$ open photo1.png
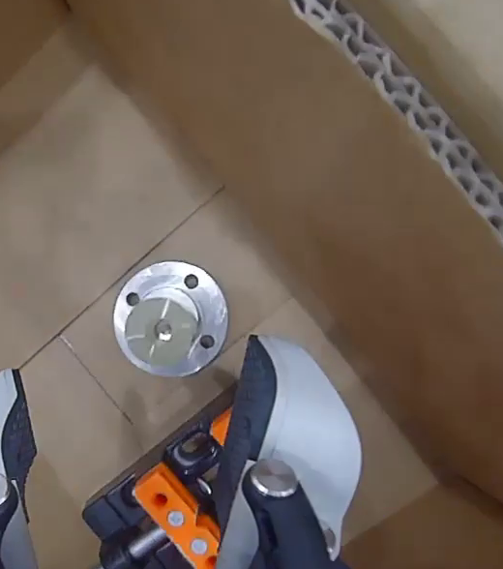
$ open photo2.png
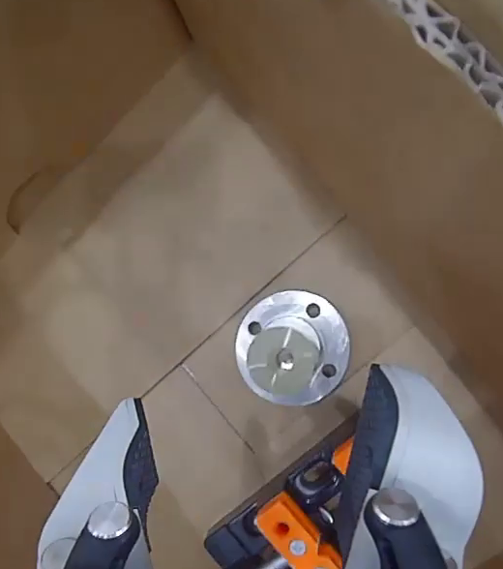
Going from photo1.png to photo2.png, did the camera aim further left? Yes
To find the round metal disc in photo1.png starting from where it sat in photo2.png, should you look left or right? Left
